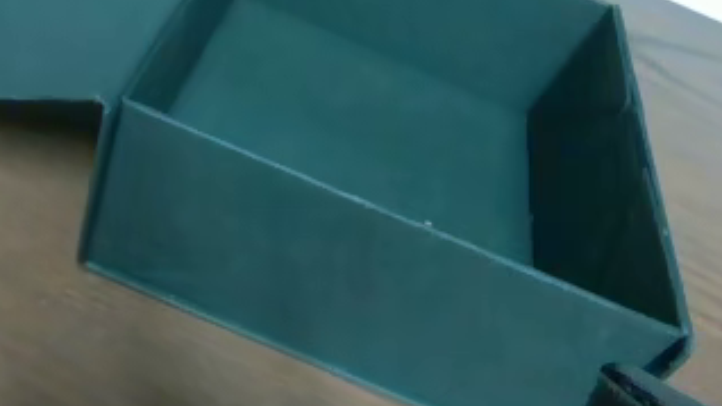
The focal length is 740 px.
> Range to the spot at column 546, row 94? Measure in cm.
It's roughly 40.9 centimetres from the lens.
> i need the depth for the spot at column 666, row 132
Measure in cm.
I'd estimate 47.7 centimetres.
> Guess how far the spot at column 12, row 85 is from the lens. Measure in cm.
21.4 centimetres.
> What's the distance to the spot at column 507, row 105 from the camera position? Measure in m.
About 0.423 metres from the camera.
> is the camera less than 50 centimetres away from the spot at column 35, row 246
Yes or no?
Yes.
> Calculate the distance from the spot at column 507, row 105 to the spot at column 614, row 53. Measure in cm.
About 8.1 centimetres apart.
